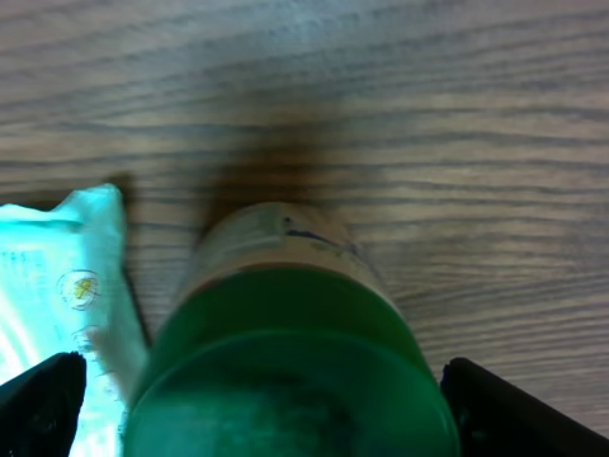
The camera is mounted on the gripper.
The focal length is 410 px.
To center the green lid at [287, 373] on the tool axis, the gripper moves 0.00 m to the right and 0.02 m up.
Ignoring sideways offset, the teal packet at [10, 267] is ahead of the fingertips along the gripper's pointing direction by 0.04 m.
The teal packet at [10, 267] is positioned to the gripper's left.
